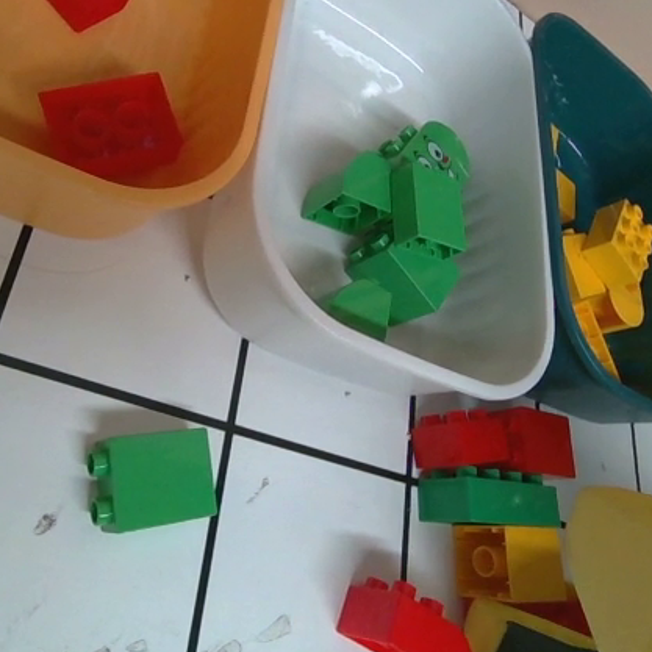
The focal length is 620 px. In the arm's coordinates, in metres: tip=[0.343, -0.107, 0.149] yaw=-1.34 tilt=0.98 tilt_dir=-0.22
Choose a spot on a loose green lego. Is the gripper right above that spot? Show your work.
Loose green lego: at (152, 477)
Spot straight below the gripper: (28, 529)
Gap right in the image ≈ 0.036 m
Gap up in the image ≈ 0.017 m
Image right, in the arm's axes = (cos(yaw), sin(yaw)) = (cos(-1.34), sin(-1.34)) = (0.229, -0.973)
Image up, in the arm's axes = (-sin(yaw), cos(yaw)) = (0.973, 0.229)
Move = gap right × image right + gap up × image up = 0.036 × (0.229, -0.973) + 0.017 × (0.973, 0.229) = (0.025, -0.031) m
New position = tip + move = (0.343, -0.107) + (0.025, -0.031) = (0.368, -0.138) m
Length of the move = √(0.025² + (-0.031)²) = 0.040 m
Lined up (within 0.02 m)? 0.040 ≥ 0.02, so no
